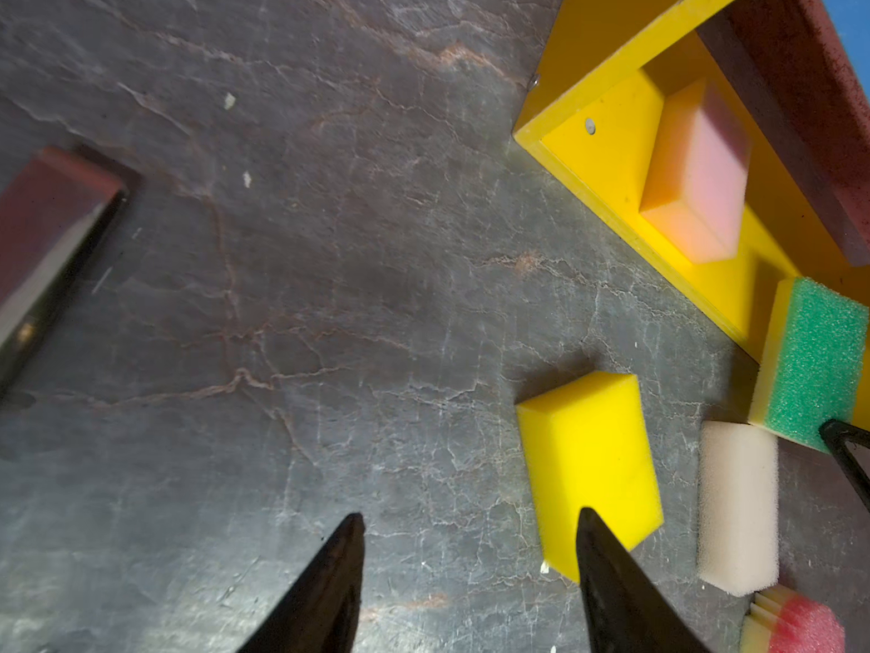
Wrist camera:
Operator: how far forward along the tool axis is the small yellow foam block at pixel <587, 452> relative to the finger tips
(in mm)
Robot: 82mm
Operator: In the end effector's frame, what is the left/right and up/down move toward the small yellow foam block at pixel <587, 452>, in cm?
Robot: right by 6.2cm, down by 5.7cm
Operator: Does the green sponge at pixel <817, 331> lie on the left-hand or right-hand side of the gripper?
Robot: right
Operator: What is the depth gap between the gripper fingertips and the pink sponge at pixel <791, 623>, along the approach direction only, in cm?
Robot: 10.1cm
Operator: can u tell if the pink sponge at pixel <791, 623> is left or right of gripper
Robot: right
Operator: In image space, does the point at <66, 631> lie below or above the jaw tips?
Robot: below
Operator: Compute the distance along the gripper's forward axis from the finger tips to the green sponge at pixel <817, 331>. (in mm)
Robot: 193mm
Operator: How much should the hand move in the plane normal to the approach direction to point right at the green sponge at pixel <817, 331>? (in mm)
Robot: right by 275mm, down by 54mm
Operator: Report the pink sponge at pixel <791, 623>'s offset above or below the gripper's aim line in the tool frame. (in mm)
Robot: down by 252mm
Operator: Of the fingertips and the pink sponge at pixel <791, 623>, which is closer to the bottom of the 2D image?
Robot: the pink sponge at pixel <791, 623>
